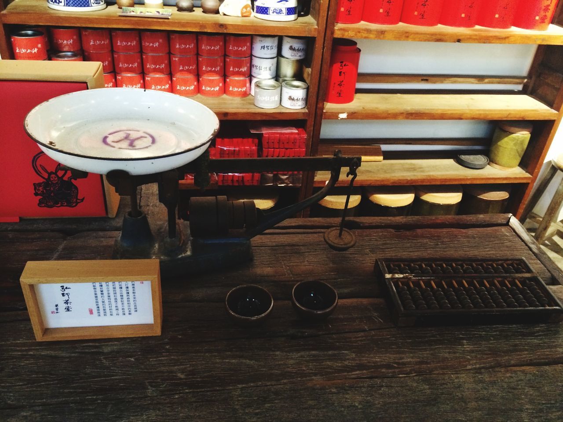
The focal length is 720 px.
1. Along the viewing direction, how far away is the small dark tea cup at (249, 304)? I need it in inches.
around 41.1 in
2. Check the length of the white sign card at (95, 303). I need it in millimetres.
around 151 mm
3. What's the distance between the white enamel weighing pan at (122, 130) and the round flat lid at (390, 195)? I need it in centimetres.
around 107.8 cm
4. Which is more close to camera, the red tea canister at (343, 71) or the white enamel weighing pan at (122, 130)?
the white enamel weighing pan
